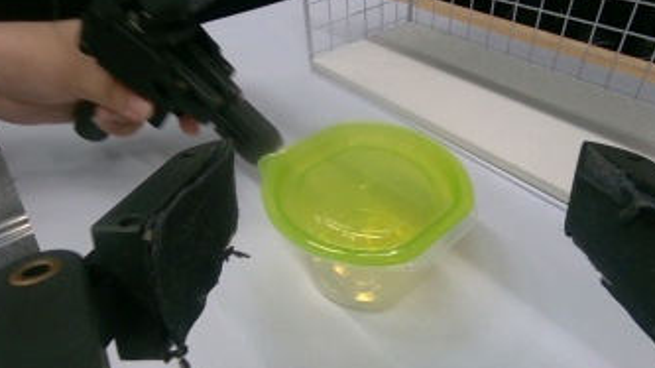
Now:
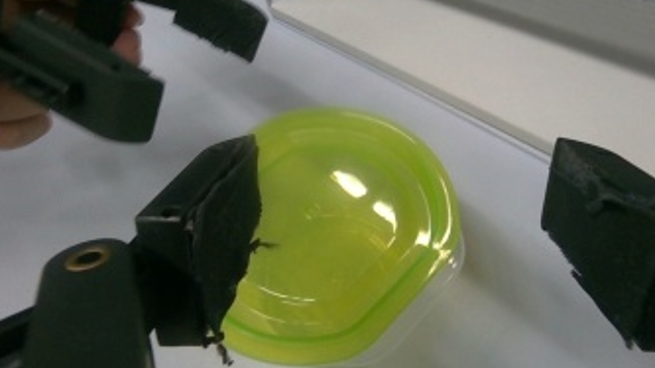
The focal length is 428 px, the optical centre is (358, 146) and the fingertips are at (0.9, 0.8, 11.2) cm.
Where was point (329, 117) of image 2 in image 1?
[377, 128]
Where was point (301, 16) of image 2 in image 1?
[338, 70]
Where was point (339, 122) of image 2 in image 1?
[384, 133]
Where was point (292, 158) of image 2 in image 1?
[345, 155]
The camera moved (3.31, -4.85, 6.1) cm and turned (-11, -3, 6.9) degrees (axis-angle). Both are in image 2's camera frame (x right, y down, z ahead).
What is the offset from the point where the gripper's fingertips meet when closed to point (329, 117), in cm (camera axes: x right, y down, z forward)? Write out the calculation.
Same point in image 1: (377, 128)
Lens distortion: small
Without the rotation = (377, 128) rotated by (11, 3, -6.9) degrees = (393, 40)
Shift in y = 40 - 117 = -77 px
Pixels from centre = 40 - 146 = -106 px
Depth = (focal length × move down - pixels from centre × move ahead) / shift = (428 × (-4.85) - (-106) × 6.1) / (-77) = (-2075.8 - (-646.6)) / (-77) = -1429.2 / (-77) = 18.6 cm
Right of the camera = (x - centre x) × depth / focal length = (329 - 358) × 18.6 / 428 = -1.3 cm
Down from the camera = (y - centre y) × depth / focal length = (117 - 146) × 18.6 / 428 = -1.3 cm
Offset = (right, down, depth) - fingertips = (-1.3, -1.3, 18.6) - (0.9, 0.8, 11.2) = (-2.2, -2.1, 7.4) cm
If I closed now, would that point be between the fingertips? no
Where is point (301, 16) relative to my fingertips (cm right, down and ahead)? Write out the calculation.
Same point in image 1: (338, 70)
Lens distortion: small
Without the rotation = (338, 70) rotated by (11, 3, -6.9) degrees = (345, -17)
Shift in x = 345 - 301 = 44 px
Pixels from centre = 345 - 358 = -13 px
Depth = (focal length × move right - pixels from centre × move ahead) / shift = (428 × 3.31 - (-13) × 6.1) / 44 = (1416.68 - (-79.3)) / 44 = 1495.98 / 44 = 34.0 cm
Right of the camera = (x - centre x) × depth / focal length = (301 - 358) × 34.0 / 428 = -4.5 cm
Down from the camera = (y - centre y) × depth / focal length = (16 - 146) × 34.0 / 428 = -10.3 cm
Offset = (right, down, depth) - fingertips = (-4.5, -10.3, 34.0) - (0.9, 0.8, 11.2) = (-5.4, -11.1, 22.8) cm
If I closed now, would that point be between the fingertips? no
